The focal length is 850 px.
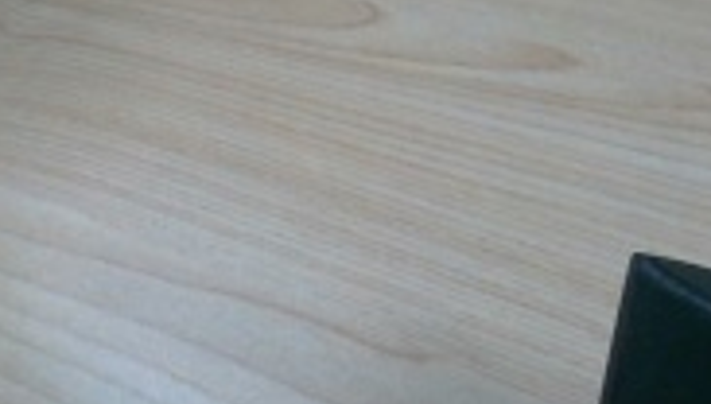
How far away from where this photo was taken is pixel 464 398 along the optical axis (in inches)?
6.40

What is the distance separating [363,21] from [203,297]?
0.317 ft

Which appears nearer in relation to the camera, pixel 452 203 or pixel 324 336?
pixel 324 336

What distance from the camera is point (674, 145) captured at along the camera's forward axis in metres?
0.207

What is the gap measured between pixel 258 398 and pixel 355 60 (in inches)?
3.92

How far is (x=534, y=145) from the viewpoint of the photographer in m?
0.206

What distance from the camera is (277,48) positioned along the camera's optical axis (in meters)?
0.227

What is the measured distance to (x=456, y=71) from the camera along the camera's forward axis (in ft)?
0.729

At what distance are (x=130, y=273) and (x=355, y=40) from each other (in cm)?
9.1

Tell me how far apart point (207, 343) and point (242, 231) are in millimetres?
30

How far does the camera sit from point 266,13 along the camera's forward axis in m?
0.237

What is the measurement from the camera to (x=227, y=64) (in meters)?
0.222

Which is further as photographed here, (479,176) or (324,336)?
(479,176)

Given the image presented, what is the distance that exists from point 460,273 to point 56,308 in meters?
0.085

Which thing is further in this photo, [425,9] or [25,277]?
[425,9]

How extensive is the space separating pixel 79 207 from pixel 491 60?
10.9 centimetres

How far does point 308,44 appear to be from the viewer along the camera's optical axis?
22.8 centimetres

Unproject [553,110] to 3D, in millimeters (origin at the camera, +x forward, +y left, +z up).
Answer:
(214, -45, 21)

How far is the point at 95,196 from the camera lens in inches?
7.54

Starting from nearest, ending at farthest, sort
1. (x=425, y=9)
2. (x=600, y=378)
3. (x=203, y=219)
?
(x=600, y=378) → (x=203, y=219) → (x=425, y=9)

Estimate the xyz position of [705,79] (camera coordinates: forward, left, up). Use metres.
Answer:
(0.222, -0.081, 0.028)

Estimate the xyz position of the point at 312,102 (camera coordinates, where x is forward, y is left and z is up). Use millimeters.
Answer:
(213, 11, 24)

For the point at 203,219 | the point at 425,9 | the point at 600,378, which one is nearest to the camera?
the point at 600,378
